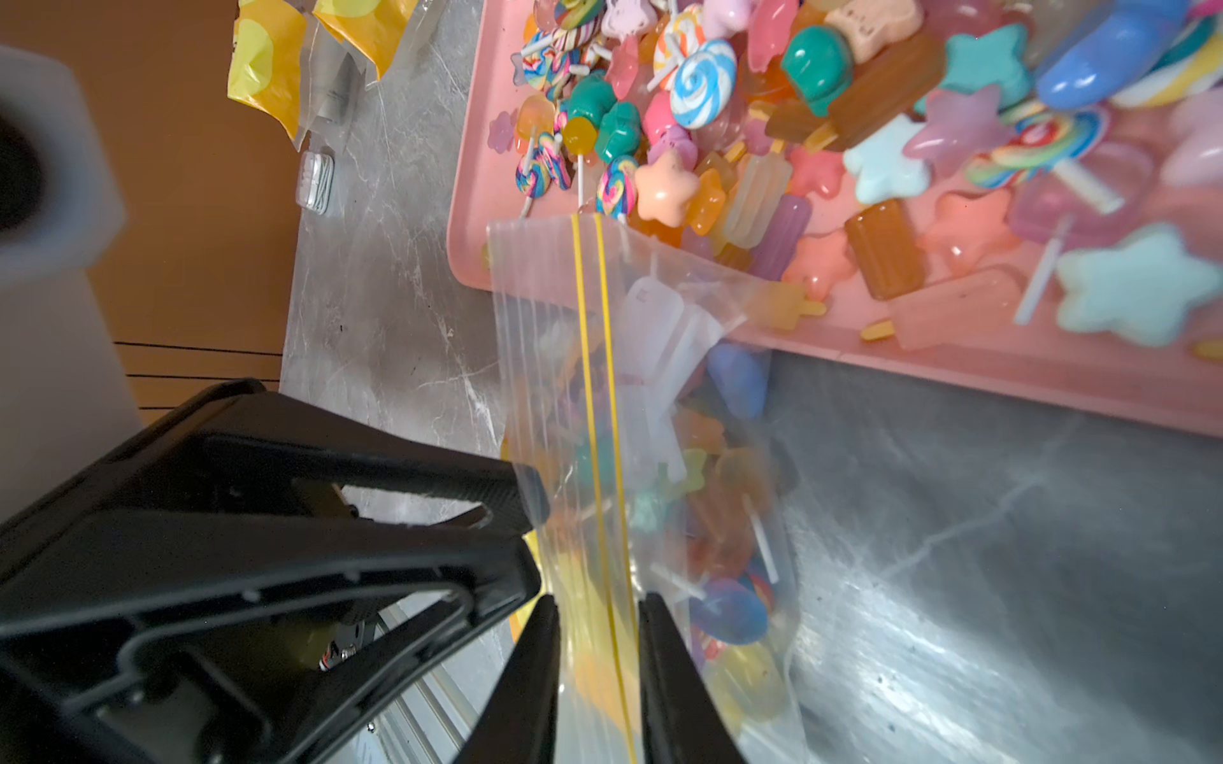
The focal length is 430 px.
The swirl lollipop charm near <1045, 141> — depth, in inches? 4.0
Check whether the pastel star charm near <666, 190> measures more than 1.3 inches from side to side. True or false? False
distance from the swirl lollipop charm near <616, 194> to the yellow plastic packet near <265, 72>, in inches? 13.8
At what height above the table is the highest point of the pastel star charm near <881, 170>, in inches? 0.7
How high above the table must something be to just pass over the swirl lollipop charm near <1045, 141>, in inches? 0.7
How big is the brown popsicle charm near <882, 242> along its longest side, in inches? 1.0
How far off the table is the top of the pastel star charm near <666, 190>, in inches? 1.2
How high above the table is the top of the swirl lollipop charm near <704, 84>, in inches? 0.9
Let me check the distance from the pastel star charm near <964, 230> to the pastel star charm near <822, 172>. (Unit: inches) 1.7
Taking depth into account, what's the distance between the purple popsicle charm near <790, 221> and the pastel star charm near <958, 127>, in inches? 1.9
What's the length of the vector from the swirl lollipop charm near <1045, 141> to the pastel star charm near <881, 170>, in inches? 1.3
